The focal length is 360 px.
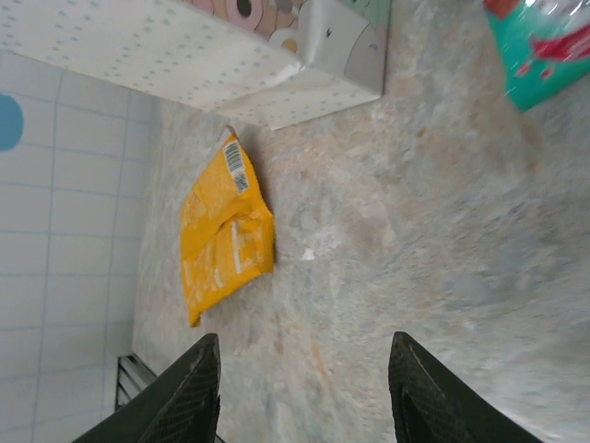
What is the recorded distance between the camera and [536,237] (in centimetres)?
13.5

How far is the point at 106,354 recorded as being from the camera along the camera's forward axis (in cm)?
59.5

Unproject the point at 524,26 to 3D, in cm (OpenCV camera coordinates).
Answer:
(7.6, -6.6, 12.0)

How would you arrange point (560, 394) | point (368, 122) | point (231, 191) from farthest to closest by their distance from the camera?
point (231, 191) → point (368, 122) → point (560, 394)

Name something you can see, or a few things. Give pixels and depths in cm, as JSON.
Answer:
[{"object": "yellow-orange packet", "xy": [227, 231], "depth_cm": 29.7}]

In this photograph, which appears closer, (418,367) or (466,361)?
(418,367)

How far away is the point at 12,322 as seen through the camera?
52.0 centimetres

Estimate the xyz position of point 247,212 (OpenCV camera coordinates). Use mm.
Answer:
(-41, -7, 288)

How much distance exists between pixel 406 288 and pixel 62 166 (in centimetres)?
59.0

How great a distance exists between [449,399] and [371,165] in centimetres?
15.5

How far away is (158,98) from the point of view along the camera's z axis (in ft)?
1.87

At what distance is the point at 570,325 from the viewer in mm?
125

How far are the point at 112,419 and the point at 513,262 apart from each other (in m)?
0.14

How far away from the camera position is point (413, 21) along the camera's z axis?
0.618 ft

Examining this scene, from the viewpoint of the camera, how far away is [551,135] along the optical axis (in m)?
0.13

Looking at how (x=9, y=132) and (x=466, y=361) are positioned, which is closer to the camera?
(x=466, y=361)

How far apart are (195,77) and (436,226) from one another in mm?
149

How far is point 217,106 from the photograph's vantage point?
239mm
